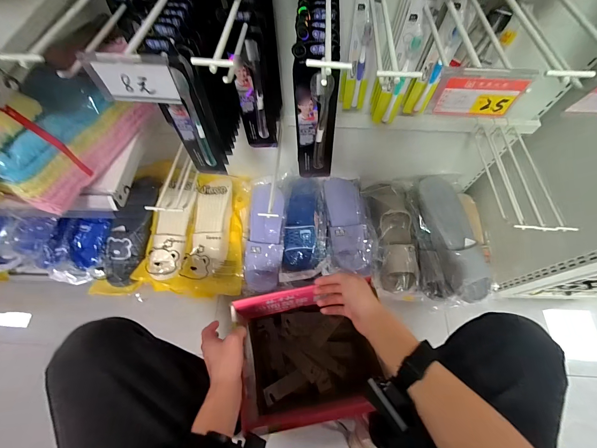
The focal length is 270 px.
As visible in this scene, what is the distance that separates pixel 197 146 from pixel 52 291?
141.8cm

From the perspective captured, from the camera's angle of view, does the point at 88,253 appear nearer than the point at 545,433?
No

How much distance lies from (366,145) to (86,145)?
2.373ft

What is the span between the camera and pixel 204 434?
339 mm

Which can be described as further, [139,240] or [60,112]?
[139,240]

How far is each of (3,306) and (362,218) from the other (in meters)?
1.565

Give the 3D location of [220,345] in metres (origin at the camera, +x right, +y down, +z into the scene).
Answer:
(-0.125, 0.195, 0.431)

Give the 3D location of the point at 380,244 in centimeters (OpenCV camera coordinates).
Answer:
(26.4, 6.5, 86.6)

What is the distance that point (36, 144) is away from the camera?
392 mm

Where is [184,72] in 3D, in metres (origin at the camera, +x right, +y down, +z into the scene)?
(-0.144, -0.191, 0.339)

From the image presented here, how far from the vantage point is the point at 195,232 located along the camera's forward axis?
2.713ft

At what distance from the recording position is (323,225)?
0.868 meters

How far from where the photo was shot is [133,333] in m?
0.412

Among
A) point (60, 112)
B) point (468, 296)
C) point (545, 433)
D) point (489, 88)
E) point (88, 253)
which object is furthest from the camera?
point (88, 253)

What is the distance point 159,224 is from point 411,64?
760 millimetres

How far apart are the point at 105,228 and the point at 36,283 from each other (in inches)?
31.11

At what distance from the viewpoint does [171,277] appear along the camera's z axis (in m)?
0.788

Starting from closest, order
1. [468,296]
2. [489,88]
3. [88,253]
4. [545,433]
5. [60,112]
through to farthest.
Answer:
[489,88] < [545,433] < [60,112] < [468,296] < [88,253]

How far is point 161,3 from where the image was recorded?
11.84 inches

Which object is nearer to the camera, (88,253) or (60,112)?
(60,112)

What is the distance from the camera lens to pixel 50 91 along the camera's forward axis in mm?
407

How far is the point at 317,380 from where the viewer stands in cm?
78.7

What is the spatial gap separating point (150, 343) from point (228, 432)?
0.175m
